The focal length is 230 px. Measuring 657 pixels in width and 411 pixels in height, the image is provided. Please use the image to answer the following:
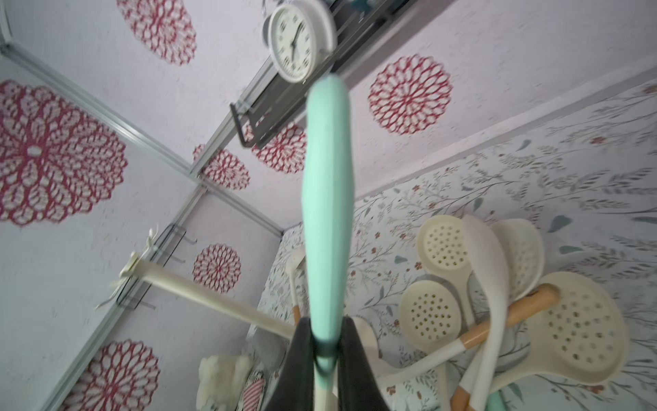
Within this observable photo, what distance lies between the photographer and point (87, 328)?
59.7 cm

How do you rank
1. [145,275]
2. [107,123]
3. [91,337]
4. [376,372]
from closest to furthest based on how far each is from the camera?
1. [145,275]
2. [376,372]
3. [91,337]
4. [107,123]

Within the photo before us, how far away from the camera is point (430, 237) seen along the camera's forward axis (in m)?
0.45

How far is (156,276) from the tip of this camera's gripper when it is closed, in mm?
274

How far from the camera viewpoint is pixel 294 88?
1.535 ft

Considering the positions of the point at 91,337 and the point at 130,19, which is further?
the point at 91,337

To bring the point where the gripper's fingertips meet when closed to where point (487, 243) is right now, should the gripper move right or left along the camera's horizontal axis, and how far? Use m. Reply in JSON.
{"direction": "right", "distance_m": 0.217}

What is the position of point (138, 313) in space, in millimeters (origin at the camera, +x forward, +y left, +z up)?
(671, 550, -307)

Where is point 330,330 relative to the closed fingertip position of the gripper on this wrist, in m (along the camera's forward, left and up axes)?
(-0.022, -0.001, 0.012)

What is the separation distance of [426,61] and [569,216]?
0.34m

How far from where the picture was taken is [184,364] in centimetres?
71.5

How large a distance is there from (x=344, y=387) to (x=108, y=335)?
84.4 cm

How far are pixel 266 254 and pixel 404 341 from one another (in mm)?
733

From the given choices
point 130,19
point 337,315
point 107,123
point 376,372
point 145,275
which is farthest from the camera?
point 107,123

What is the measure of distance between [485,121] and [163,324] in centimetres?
102.3

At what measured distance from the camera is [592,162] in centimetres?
34.5

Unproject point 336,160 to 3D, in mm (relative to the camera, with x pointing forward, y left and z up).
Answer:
(52, -2, 9)

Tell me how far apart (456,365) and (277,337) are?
1.502ft

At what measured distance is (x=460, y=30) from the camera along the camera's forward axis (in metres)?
0.41

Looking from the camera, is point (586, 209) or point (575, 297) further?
point (586, 209)

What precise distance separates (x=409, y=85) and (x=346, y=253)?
0.53 m

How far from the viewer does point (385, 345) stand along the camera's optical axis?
42.7 cm

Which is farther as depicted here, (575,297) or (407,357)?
(407,357)

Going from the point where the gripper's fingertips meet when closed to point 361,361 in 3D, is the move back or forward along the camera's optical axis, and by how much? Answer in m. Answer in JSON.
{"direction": "back", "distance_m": 0.025}

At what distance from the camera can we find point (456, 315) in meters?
0.37

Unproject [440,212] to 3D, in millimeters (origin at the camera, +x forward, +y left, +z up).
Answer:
(494, -247, -22)

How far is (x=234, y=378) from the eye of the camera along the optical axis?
0.63 meters
